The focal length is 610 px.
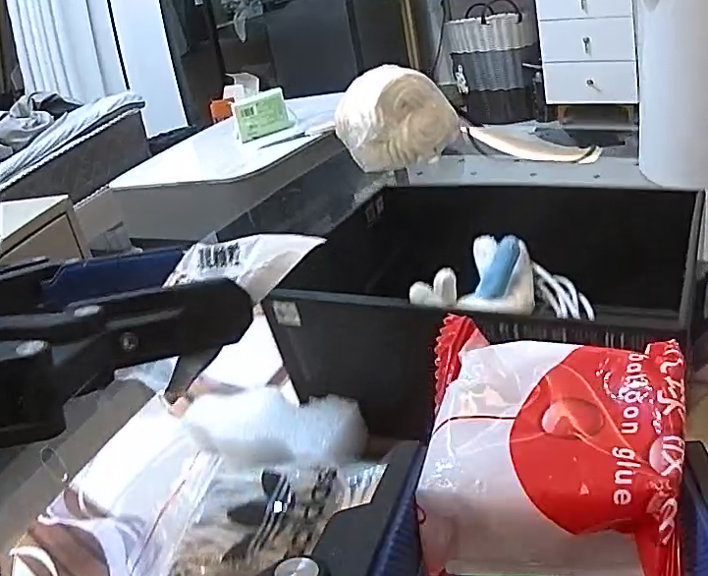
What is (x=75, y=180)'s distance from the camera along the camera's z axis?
1.858 m

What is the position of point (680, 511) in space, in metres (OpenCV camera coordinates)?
(0.054, 0.039, 0.087)

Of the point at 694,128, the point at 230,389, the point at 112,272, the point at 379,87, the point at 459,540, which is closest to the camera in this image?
the point at 459,540

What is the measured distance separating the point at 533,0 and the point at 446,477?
2302 millimetres

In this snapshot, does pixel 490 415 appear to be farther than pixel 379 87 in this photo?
No

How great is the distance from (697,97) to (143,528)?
459mm

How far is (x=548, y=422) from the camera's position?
105mm

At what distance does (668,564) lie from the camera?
0.280 ft

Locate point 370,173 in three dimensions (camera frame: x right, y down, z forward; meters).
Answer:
(0.015, -0.119, 0.630)

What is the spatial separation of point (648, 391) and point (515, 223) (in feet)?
0.702

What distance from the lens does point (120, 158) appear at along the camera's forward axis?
200.3cm

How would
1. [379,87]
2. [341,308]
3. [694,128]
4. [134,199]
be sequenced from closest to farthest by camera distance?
[341,308], [694,128], [379,87], [134,199]

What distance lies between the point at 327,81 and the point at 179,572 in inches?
99.31

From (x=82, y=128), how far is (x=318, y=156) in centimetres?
114.0

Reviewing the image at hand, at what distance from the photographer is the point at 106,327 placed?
0.486 feet

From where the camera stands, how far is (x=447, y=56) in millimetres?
2428

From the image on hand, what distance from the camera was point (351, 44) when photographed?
7.754 feet

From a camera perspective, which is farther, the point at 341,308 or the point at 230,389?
the point at 230,389

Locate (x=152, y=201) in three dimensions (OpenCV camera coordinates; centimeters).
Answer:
(-47.6, -19.5, 133.5)

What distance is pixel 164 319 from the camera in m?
0.158

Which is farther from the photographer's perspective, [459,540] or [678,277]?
[678,277]

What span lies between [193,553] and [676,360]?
0.628ft

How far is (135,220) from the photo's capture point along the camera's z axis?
142.9cm
